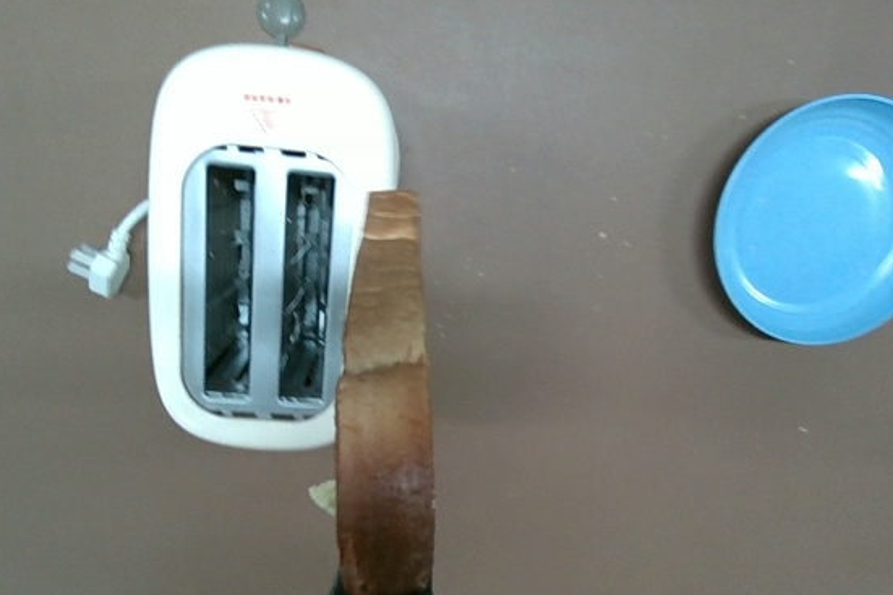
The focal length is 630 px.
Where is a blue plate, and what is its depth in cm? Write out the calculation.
Position in the image: (827, 234)
Edges: (827, 98), (827, 342)
Size in pixels = 342 − 98 = 244 px
Real size ≈ 19.8 cm
Depth = focal length × real size / size in pixels = 630 × 19.8 / 244 = 51.1 cm
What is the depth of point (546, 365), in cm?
53.4
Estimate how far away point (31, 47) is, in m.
0.44
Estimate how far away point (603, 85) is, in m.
0.48
